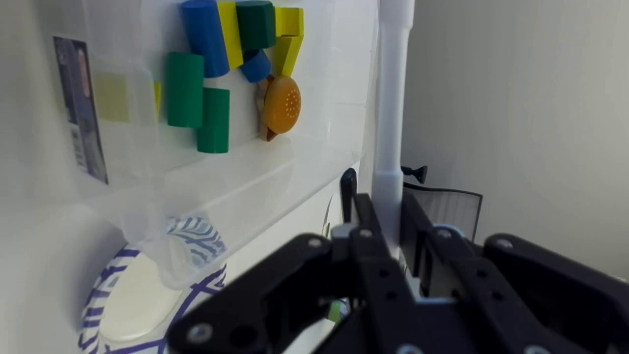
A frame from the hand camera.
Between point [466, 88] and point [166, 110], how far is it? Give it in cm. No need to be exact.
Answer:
The direct distance between point [166, 110] and point [466, 88] works out to 228 cm.
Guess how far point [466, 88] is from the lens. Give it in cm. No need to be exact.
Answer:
The distance from the camera to point [466, 88] is 227 cm.
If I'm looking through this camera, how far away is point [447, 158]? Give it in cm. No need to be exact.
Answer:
The camera is separated from point [447, 158] by 243 cm.
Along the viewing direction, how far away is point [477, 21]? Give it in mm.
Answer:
The distance between the lens and point [477, 21] is 2135 mm.
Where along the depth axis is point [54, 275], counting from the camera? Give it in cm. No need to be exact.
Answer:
From the lens, point [54, 275] is about 26 cm away.
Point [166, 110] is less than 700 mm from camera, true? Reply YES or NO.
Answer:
YES
